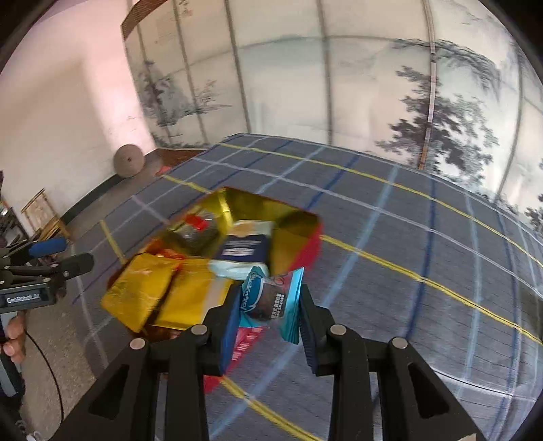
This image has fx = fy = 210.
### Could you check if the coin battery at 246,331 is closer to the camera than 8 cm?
I don't see the coin battery anywhere in the frame.

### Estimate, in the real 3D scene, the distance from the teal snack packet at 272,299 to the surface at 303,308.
Estimated: 1.8 cm.

